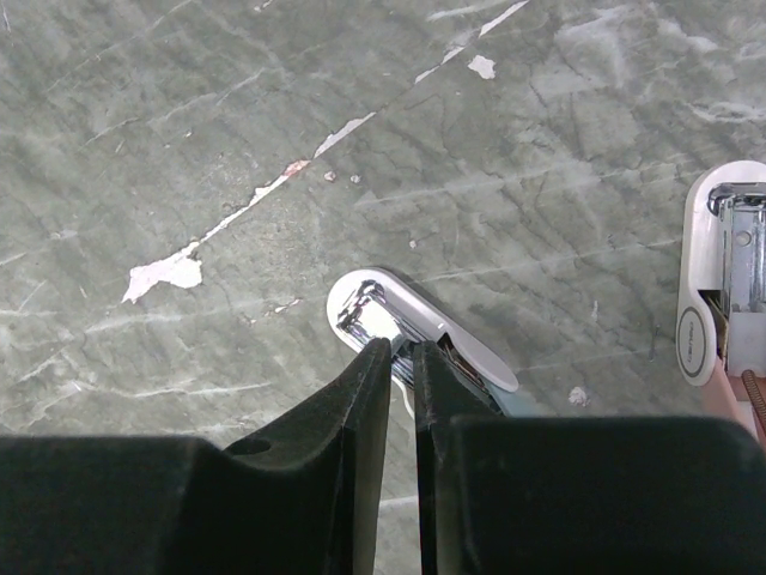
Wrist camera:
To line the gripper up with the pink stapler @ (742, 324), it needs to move 0.097 meters right.
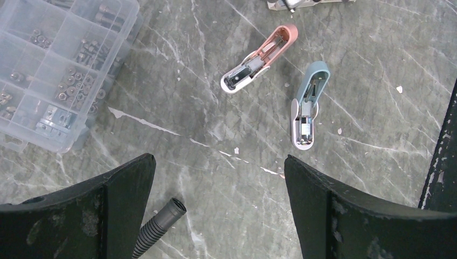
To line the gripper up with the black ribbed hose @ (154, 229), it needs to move 0.079 meters left.
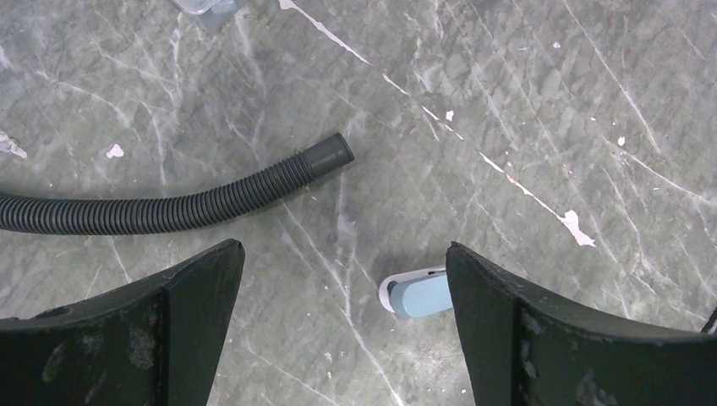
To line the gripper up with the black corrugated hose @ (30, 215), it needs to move 0.214 meters left.
